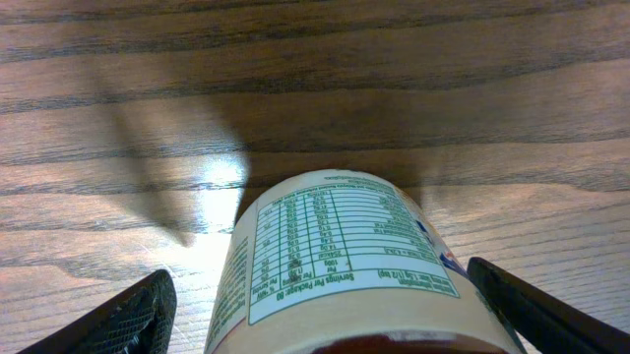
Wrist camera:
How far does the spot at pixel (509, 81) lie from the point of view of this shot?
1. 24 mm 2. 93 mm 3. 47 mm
2. 93 mm
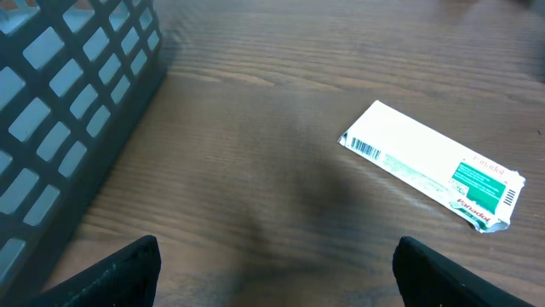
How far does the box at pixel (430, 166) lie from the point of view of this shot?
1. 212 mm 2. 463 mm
1. 212 mm
